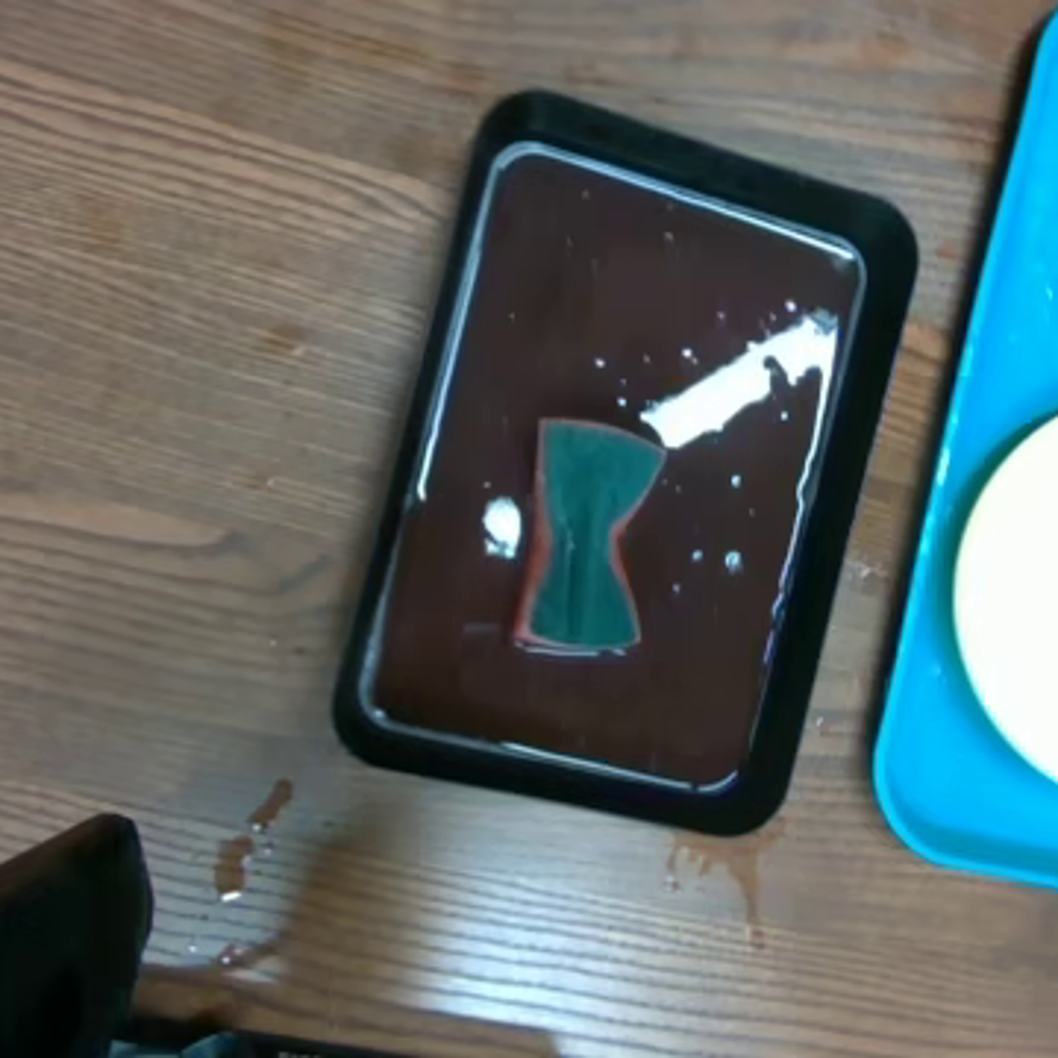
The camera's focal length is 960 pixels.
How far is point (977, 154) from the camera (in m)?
0.44
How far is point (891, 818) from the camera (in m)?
0.43
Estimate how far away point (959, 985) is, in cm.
44.9
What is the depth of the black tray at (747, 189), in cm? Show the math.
Physical span ≈ 28.3 cm
Edges: (547, 798), (710, 148)
Span in pixels = √((710 - 547)² + (798 - 148)²) = 670 px
Depth = focal length · physical span / span in pixels = 960 · 28.3 / 670 = 40.5 cm
